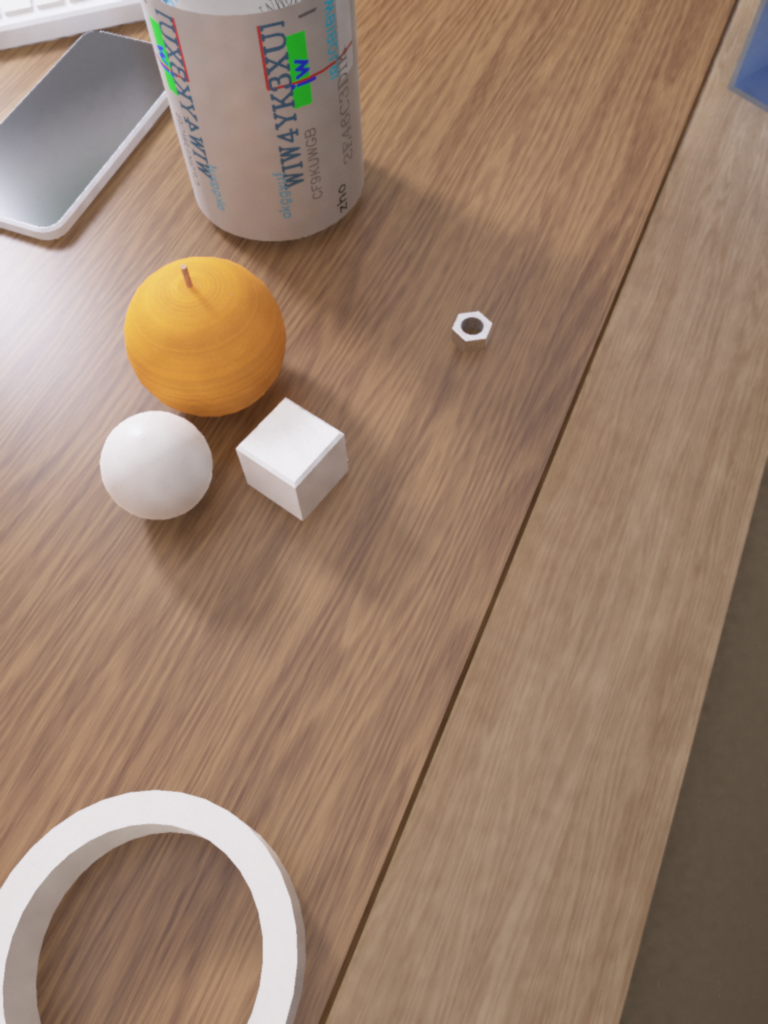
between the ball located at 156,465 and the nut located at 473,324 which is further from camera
the nut
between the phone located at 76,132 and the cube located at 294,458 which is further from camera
the phone
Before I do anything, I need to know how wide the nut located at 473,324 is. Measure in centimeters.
1.7 cm
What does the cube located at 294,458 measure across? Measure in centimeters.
3.9 cm
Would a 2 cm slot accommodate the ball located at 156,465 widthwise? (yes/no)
no
